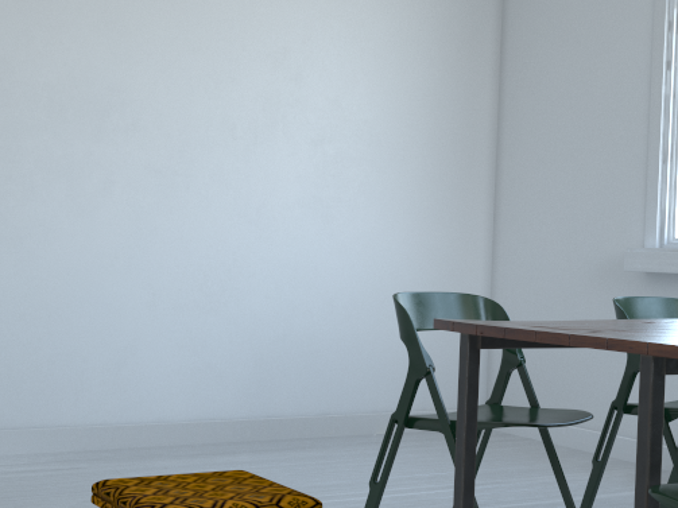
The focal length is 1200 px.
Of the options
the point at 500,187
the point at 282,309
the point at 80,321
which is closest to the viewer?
the point at 80,321

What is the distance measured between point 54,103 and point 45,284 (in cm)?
97

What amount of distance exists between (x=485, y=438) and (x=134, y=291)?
9.11 feet

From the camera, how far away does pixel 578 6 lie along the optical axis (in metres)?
7.31

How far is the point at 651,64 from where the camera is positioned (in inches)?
266

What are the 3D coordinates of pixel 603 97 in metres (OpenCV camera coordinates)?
(1.58, -0.94, 7.09)

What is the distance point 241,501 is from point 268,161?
4585 millimetres

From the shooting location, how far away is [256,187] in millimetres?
7075

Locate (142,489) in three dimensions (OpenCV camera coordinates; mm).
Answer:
(-450, 542, 2766)

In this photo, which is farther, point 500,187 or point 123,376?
point 500,187

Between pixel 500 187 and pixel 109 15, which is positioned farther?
pixel 500 187

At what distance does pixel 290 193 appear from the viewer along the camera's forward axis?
23.6ft

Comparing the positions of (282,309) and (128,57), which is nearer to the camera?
(128,57)

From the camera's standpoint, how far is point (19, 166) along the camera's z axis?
6373 millimetres

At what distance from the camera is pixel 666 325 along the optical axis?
397 centimetres

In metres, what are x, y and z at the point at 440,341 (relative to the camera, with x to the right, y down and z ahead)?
(0.66, 0.57, 7.77)

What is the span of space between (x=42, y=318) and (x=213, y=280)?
3.30 ft

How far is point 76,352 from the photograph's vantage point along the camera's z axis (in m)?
6.55

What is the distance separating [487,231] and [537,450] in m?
1.61

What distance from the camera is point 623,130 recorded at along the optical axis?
6933mm

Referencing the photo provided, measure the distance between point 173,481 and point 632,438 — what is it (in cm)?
445

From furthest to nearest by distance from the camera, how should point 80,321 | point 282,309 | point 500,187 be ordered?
point 500,187
point 282,309
point 80,321

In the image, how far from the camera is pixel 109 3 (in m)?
6.61
